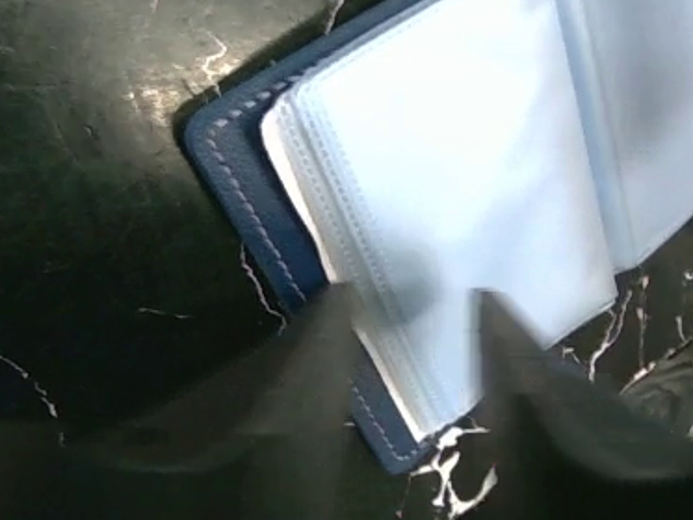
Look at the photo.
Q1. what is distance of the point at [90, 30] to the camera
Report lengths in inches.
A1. 4.5 in.

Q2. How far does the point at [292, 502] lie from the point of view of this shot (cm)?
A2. 10.6 cm.

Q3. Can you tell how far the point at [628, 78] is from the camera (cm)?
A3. 17.3 cm.

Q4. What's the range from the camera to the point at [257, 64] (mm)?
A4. 129 mm.

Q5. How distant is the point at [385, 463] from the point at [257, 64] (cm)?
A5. 10.2 cm.

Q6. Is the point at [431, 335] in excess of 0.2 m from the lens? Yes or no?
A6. No.

